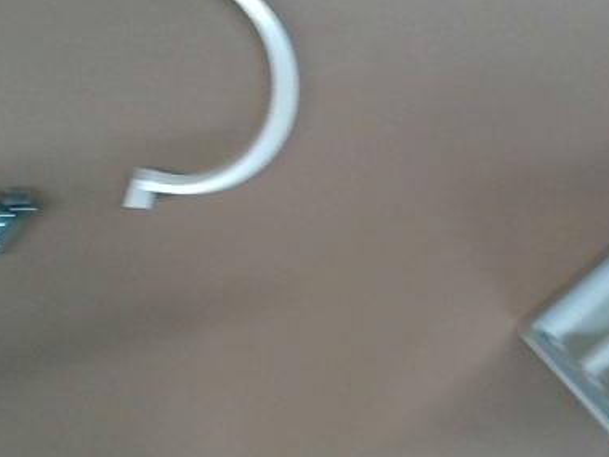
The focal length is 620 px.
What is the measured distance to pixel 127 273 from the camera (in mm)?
512

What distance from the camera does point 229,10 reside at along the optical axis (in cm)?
45.8

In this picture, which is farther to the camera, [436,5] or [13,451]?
[13,451]

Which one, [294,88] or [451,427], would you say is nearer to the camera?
[294,88]

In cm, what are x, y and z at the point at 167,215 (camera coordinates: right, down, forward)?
(-10.7, -0.9, 50.0)

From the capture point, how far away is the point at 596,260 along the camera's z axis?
55.4 cm

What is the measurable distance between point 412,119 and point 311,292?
167 millimetres

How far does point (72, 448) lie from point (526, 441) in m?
0.441

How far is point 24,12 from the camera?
1.464ft

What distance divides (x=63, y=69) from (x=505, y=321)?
422 mm

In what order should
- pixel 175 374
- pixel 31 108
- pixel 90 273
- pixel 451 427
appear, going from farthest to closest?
pixel 451 427 → pixel 175 374 → pixel 90 273 → pixel 31 108

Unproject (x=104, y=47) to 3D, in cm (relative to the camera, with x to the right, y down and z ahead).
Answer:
(-13.9, -12.6, 45.8)

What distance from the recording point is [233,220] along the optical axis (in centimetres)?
50.7

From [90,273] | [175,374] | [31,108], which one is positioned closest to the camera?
[31,108]

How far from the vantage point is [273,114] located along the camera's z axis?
47.0 cm

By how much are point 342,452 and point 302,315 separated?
0.158 meters

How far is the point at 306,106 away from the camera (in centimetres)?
48.4

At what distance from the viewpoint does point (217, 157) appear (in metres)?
0.490

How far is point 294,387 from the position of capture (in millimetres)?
563

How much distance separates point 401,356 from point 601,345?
0.573ft

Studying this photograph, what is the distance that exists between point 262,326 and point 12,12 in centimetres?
29.6

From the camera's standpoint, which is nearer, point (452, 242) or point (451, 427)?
point (452, 242)

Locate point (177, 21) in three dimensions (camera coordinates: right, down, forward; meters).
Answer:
(-0.089, -0.145, 0.457)
